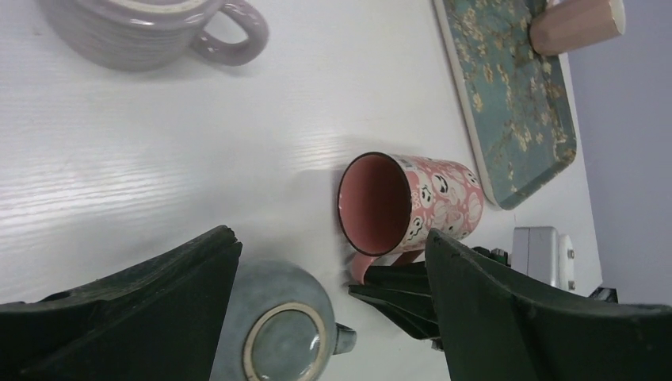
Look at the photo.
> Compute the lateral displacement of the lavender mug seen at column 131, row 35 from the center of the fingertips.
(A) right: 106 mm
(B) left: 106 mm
(B)
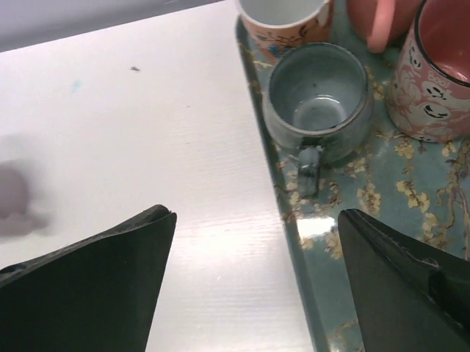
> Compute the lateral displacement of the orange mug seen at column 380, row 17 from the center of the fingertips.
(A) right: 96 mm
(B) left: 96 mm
(A)
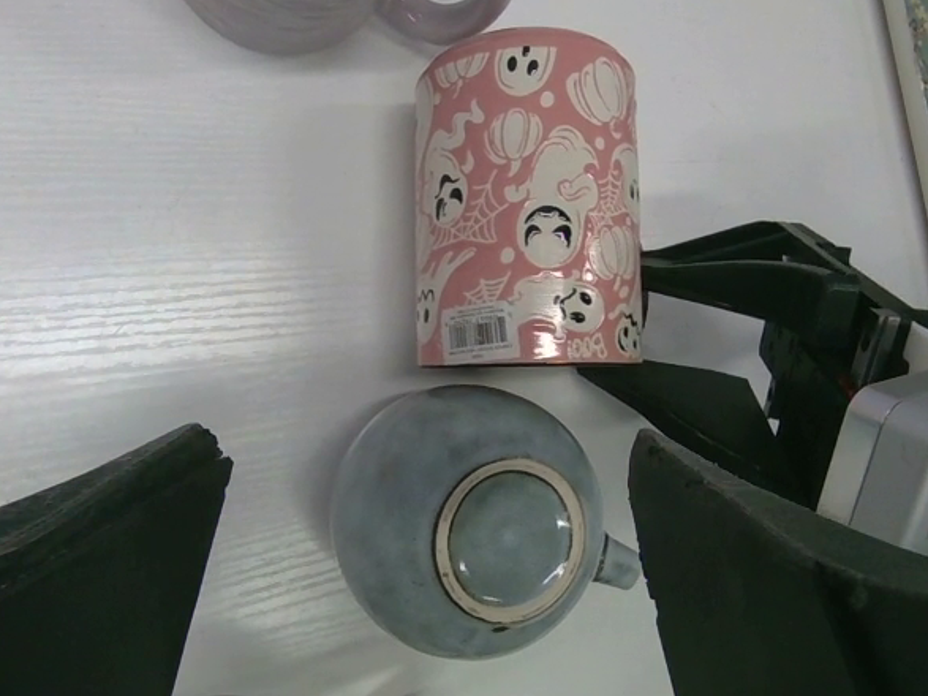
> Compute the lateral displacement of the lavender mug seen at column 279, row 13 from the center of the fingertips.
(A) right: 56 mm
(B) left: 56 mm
(B)
